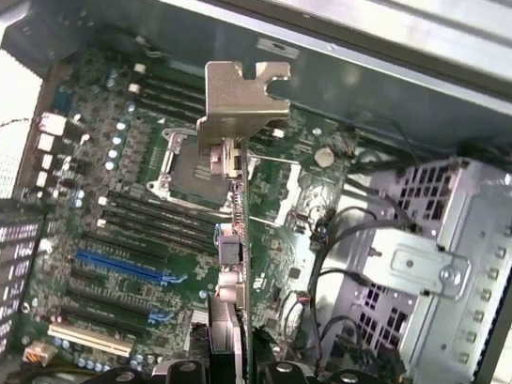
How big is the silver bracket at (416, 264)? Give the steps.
Physical size: about 8.7 cm
Opposite edges: (370, 251), (467, 280)
Apparent size = sqrt((467 - 370)^2 + (280 - 251)^2) = 101 px
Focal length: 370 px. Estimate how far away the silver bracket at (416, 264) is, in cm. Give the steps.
Distance = focal length * physical size / apparent size = 370 * 8.7 / 101 = 31.9 cm
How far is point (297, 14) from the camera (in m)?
0.22
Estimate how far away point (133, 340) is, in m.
0.39
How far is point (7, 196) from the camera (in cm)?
33.4
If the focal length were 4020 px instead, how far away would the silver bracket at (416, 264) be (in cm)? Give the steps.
Distance = focal length * physical size / apparent size = 4020 * 8.7 / 101 = 346.3 cm
